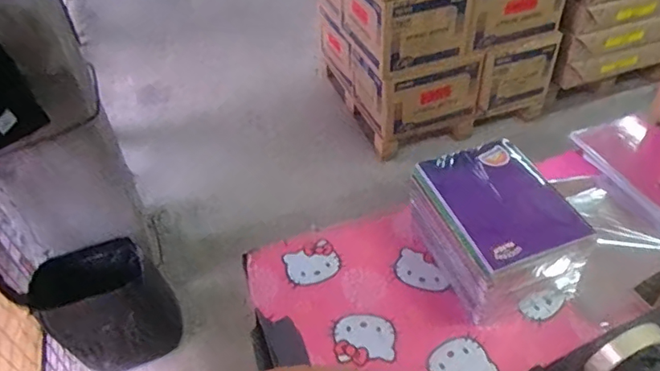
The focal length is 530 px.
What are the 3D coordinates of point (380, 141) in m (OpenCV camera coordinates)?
(0.225, -0.196, 2.353)

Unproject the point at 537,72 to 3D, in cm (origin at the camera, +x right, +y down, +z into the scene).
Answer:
(91.8, -50.1, 234.2)

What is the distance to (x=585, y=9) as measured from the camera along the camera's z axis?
219.0cm

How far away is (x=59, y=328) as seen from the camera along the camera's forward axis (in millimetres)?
1455

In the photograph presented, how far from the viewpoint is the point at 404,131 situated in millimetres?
2250

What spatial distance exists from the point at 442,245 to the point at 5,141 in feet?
3.46

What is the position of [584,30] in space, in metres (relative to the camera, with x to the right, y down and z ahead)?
(1.088, -0.661, 2.263)

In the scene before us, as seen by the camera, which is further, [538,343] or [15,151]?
[15,151]

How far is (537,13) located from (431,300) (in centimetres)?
174.1

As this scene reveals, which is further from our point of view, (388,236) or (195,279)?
(195,279)

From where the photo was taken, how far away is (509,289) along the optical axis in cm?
67.5

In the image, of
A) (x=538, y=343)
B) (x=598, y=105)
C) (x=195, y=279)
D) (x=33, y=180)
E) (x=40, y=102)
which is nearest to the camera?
(x=538, y=343)

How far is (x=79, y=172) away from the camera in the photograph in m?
1.52

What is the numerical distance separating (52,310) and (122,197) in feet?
1.33

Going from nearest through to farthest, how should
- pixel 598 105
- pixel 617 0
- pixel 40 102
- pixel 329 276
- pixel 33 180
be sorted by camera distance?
pixel 329 276 < pixel 40 102 < pixel 33 180 < pixel 617 0 < pixel 598 105

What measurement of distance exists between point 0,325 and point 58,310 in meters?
0.16

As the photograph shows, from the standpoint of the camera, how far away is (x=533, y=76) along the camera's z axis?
2340mm

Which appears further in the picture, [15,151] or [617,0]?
[617,0]

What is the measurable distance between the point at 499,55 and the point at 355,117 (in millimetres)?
691

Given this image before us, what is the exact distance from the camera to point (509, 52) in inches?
86.90

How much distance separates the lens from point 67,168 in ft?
4.86

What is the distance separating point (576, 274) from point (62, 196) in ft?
4.53

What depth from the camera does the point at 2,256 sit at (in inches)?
62.03
